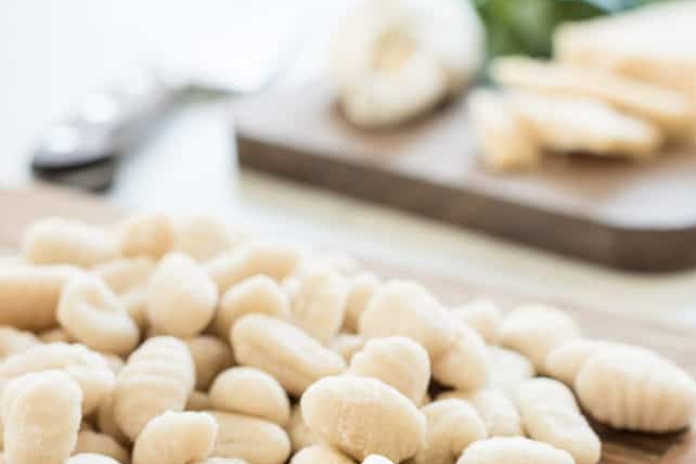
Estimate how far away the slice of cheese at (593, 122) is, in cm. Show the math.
Endpoints: (520, 119), (657, 130)
Actual size ≈ 4.9 cm
Apparent size = √((657 - 520)² + (130 - 119)²) = 137 px
Focal length ≈ 1760 px
Distance = focal length × actual size / apparent size = 1760 × 4.9 / 137 = 62.9 cm
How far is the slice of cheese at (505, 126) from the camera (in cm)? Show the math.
Endpoints: (478, 90), (518, 171)
Actual size ≈ 3.2 cm
Apparent size = √((518 - 478)² + (171 - 90)²) = 90 px
Distance = focal length × actual size / apparent size = 1760 × 3.2 / 90 = 62.6 cm
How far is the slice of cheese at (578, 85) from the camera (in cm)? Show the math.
Endpoints: (493, 61), (689, 120)
Actual size ≈ 7.6 cm
Apparent size = √((689 - 493)² + (120 - 61)²) = 205 px
Distance = focal length × actual size / apparent size = 1760 × 7.6 / 205 = 65.2 cm
